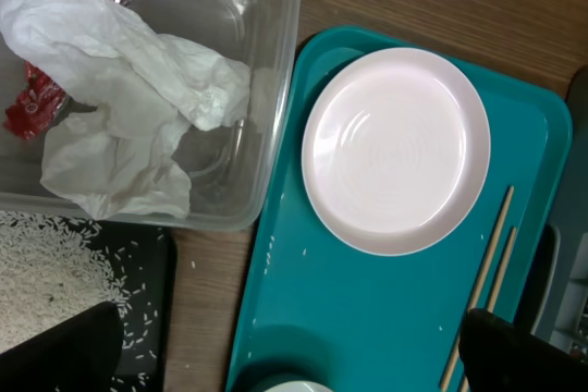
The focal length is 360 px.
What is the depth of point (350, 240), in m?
0.328
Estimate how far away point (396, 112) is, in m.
0.326
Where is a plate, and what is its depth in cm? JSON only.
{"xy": [396, 145], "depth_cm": 33.2}
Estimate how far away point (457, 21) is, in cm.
32.9
